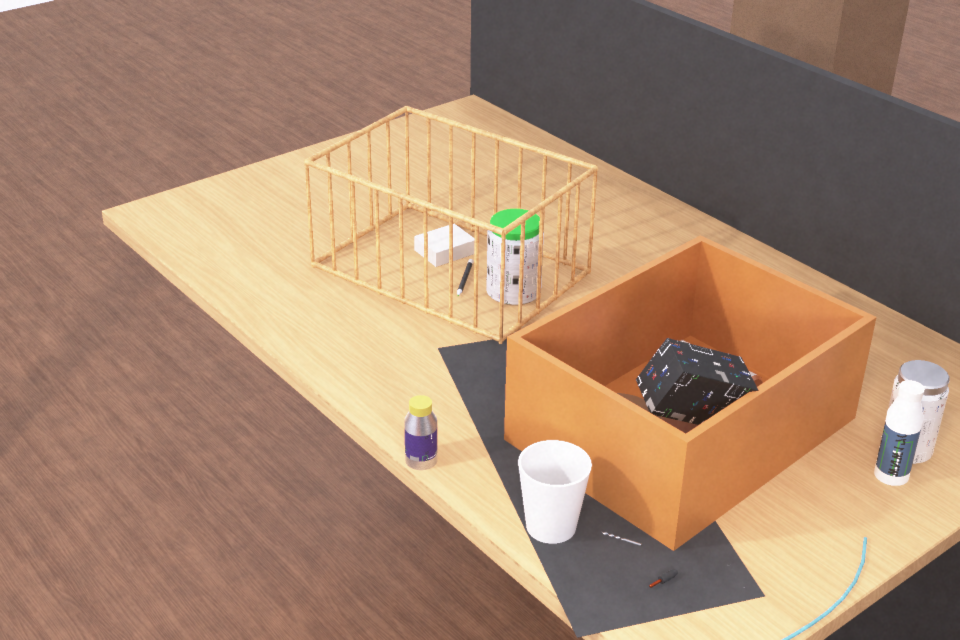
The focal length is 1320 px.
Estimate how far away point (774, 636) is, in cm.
151.7
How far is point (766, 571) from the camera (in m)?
1.606
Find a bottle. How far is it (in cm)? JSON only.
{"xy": [900, 435], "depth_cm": 170.1}
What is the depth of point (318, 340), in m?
2.012
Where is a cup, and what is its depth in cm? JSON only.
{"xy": [553, 502], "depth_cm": 159.2}
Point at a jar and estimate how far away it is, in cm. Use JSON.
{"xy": [513, 257], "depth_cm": 204.7}
